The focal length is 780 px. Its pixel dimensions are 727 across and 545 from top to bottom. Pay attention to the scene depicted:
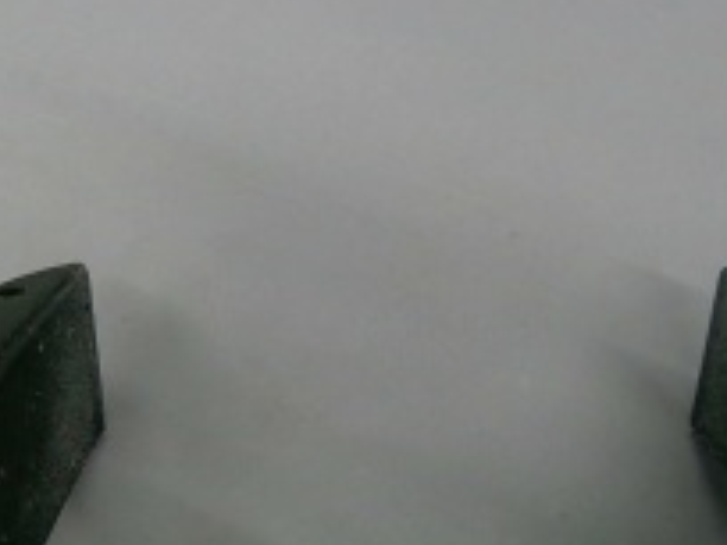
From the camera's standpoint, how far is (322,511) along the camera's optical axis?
0.309ft

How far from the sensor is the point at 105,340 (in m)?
0.10

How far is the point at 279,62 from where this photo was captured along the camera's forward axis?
128mm

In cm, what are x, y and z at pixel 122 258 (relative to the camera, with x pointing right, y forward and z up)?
(-3.4, 11.0, 0.2)

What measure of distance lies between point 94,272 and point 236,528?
4.2 cm

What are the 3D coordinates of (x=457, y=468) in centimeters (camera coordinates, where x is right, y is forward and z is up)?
(1.2, 9.7, -2.5)

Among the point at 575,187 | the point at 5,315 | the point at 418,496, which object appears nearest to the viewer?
the point at 5,315

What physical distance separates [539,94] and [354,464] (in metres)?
0.07

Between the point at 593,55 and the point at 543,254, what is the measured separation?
0.133ft

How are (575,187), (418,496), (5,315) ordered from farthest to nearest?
(575,187) > (418,496) > (5,315)

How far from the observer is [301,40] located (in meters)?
0.13

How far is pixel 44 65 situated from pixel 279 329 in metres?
0.06

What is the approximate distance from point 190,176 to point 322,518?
0.05 m

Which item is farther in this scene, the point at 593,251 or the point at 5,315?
the point at 593,251

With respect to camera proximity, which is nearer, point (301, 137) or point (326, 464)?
point (326, 464)

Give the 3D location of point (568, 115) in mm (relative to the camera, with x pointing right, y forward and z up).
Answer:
(33, 125, 25)

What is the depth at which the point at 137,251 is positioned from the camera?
0.11 m

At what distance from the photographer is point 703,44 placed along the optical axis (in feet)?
0.44

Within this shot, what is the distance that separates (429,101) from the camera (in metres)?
0.12

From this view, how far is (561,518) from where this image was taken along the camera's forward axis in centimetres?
9.5

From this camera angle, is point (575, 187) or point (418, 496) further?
point (575, 187)

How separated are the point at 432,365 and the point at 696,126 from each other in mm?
60

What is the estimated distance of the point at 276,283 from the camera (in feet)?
0.36
